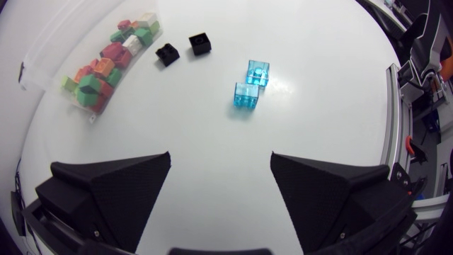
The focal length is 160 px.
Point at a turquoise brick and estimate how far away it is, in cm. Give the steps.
Pixel: (245, 97)
Edge pixels: (234, 94), (258, 97)
Apparent size = √((258 - 234)² + (97 - 94)²) = 24 px
True size ≈ 3.0 cm
Distance = focal length · true size / apparent size = 160 · 3.0 / 24 = 20.0 cm
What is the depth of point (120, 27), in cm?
19.5
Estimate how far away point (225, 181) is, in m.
0.194
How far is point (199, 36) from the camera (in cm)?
26.0
